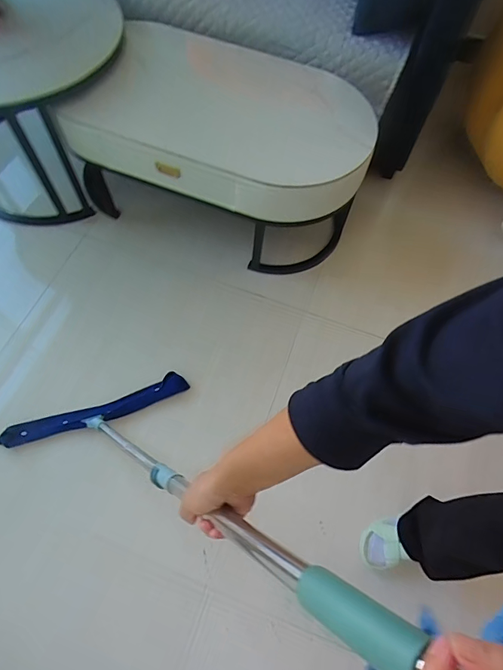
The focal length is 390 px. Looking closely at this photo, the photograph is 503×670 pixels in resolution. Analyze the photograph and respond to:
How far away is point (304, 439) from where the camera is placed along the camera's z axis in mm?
335

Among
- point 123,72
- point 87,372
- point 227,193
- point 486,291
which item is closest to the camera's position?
point 486,291

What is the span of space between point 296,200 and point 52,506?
0.994 m

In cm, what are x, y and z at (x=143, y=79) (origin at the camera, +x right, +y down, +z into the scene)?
(-31.7, -75.0, 115.9)

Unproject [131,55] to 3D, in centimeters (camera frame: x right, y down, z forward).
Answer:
(-37.3, -87.3, 123.1)

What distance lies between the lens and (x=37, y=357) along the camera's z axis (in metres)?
1.334

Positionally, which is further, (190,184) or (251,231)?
(251,231)

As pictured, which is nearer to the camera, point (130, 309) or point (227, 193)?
point (227, 193)

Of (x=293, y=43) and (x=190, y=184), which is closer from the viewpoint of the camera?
(x=190, y=184)

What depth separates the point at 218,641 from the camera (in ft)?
3.028

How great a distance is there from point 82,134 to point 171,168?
268mm

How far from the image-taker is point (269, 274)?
138.8 centimetres

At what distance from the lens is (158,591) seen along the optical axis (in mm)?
942

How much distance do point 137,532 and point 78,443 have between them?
276 mm

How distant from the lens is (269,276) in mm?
1391

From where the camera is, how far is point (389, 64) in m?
1.195

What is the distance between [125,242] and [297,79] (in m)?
0.746

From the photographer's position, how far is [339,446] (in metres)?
0.342

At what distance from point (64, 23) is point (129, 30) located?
199mm

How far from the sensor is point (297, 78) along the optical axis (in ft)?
3.933

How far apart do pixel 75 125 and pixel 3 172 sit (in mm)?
950

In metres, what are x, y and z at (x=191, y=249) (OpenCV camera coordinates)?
(-0.206, -0.294, 1.354)

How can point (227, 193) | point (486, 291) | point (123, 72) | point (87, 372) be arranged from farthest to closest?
1. point (87, 372)
2. point (123, 72)
3. point (227, 193)
4. point (486, 291)
